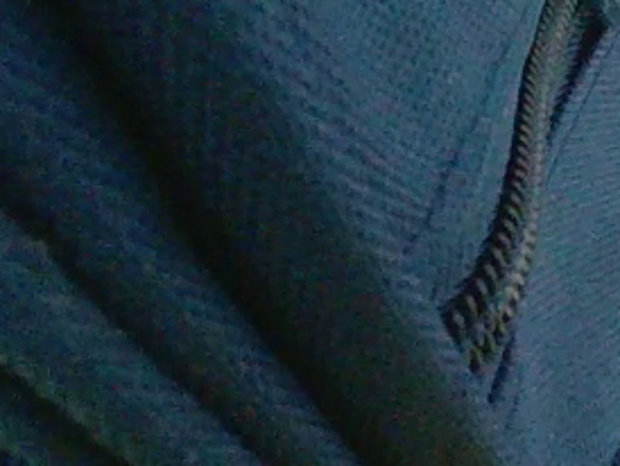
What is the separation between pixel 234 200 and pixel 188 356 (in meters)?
0.01

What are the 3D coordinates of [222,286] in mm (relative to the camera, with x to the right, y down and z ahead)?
(-7, 4, 71)

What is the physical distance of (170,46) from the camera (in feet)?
0.21

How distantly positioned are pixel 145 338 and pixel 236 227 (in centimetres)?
1.1

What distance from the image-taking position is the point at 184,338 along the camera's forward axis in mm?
66

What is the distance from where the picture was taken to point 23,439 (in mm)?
63

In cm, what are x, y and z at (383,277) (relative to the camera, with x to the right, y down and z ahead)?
(0.6, 0.4, 7.0)

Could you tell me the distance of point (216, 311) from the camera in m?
0.07

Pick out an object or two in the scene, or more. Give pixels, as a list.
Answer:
- open zip (523, 200)

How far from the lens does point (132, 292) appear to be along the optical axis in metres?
0.06

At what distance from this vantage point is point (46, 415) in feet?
0.21

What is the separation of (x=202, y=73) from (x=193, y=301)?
0.02 meters

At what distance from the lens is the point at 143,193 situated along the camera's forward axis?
0.217 feet

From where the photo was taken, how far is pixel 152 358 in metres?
0.07
